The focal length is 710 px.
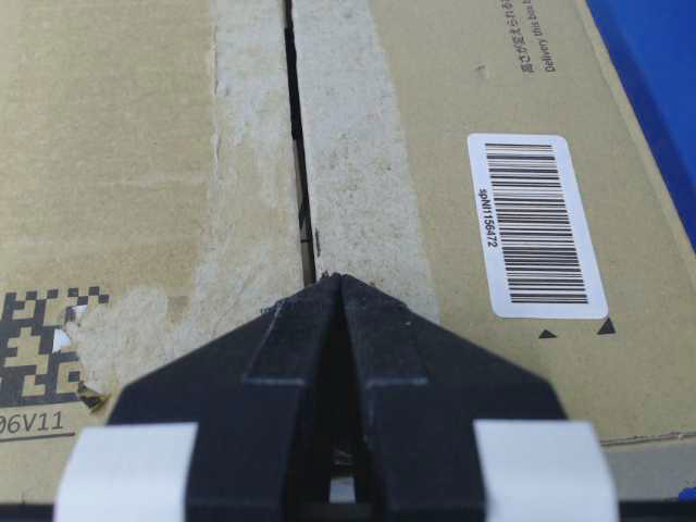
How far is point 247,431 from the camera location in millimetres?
85

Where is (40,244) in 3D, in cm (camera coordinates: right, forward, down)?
(-7.7, 18.1, -0.7)

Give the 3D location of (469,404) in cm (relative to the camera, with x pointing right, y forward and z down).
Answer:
(1.6, 9.0, 1.7)

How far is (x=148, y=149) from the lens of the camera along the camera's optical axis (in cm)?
19.7

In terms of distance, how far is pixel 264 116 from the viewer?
20.3cm

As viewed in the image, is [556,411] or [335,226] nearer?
[556,411]

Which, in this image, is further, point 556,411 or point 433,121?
point 433,121

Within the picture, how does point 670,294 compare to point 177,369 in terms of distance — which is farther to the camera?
point 670,294

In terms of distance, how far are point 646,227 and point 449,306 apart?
61 mm

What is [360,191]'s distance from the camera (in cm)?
18.9

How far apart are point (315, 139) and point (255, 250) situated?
0.127 feet

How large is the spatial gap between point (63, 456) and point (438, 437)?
103mm

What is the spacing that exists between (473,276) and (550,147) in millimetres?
51

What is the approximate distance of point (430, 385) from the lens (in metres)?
0.097

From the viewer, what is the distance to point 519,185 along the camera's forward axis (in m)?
0.194

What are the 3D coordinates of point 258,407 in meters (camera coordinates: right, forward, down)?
(-0.011, 0.091, 0.018)

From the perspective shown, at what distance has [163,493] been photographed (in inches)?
3.05

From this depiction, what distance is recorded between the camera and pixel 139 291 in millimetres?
172

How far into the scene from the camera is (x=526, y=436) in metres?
0.082

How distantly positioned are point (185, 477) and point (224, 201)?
118 millimetres

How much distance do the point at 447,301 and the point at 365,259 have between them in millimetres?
23
